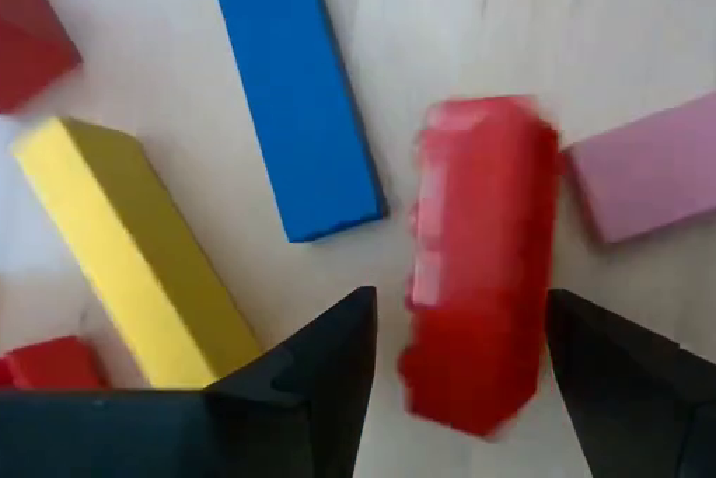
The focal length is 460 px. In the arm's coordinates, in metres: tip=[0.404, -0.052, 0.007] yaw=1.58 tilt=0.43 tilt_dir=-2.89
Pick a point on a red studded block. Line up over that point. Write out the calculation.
Red studded block: pixel (478, 254)
Spot straight below the gripper: (450, 309)
Gap right in the image: about 0.006 m
Gap up in the image: about 0.013 m
Image right, in the arm's axes = (cos(yaw), sin(yaw)) = (cos(1.58), sin(1.58)) = (-0.009, 1.000)
Image up, in the arm's axes = (-sin(yaw), cos(yaw)) = (-1.000, -0.009)
Move = gap right * image right + gap up * image up = 0.006 * (-0.009, 1.000) + 0.013 * (-1.000, -0.009) = (-0.013, 0.006) m
New position = tip + move = (0.404, -0.052) + (-0.013, 0.006) = (0.391, -0.046) m
Length of the move = sqrt((-0.013)^2 + 0.006^2) = 0.014 m
Lined up already (within 0.02 m)? 0.014 < 0.02, so yes
